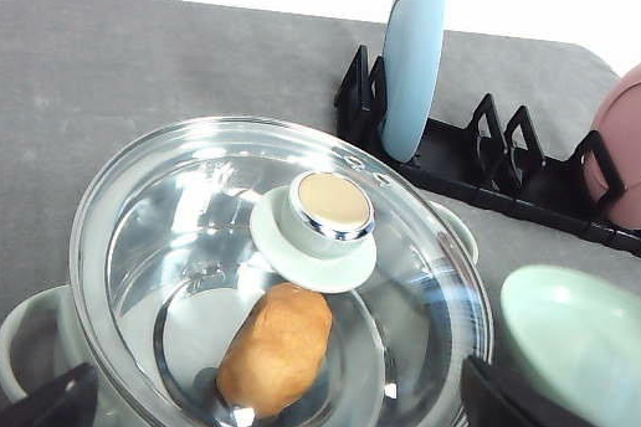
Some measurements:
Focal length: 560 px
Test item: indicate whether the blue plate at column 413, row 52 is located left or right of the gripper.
right
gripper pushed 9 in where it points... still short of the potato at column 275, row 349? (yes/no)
no
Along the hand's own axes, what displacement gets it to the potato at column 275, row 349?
left: 0.5 cm; down: 10.2 cm; forward: 17.7 cm
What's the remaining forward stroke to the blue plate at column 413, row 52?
42.5 cm
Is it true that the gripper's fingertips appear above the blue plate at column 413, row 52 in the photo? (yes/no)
no
